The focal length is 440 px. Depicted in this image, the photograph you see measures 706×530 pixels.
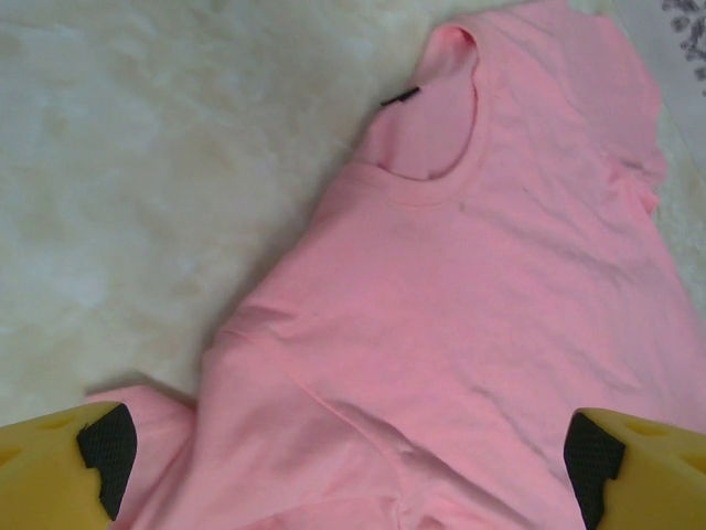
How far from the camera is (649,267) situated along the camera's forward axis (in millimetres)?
445

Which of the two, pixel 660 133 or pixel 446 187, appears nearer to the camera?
pixel 446 187

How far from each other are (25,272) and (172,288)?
6.0cm

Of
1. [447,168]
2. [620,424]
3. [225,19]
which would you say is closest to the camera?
[620,424]

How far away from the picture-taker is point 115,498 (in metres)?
0.089

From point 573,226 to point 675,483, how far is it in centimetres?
35.9

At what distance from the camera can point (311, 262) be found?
251 millimetres

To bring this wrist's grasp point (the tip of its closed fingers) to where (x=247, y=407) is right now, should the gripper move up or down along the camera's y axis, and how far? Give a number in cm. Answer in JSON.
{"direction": "down", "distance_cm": 3.9}

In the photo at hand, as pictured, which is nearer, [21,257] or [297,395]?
[21,257]

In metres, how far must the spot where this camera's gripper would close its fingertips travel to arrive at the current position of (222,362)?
0.144

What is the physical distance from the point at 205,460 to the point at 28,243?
129 mm

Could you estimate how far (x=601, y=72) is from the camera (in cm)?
42.5

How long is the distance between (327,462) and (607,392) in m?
0.289

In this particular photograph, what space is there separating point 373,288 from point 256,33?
163mm

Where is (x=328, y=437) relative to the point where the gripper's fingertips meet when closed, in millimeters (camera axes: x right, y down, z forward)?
(-11, 63, 155)

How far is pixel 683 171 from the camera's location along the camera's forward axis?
499 mm

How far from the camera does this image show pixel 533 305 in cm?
34.8

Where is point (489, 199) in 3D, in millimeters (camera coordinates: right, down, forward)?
(110, -53, 331)

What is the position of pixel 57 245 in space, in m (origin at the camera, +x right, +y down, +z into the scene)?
(-0.127, -0.010, 0.190)

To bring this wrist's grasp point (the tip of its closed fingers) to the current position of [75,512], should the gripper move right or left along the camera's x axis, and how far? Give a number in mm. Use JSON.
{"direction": "left", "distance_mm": 49}

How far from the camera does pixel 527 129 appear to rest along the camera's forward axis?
0.360 meters

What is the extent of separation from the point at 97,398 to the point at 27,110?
130 mm

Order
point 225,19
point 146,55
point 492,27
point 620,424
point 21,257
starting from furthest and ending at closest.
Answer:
point 492,27 → point 225,19 → point 146,55 → point 21,257 → point 620,424

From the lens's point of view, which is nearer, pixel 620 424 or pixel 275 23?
pixel 620 424

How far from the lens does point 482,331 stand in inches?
12.50

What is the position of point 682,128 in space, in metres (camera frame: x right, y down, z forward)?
(0.389, -0.162, 0.496)

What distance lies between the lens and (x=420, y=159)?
0.299 m
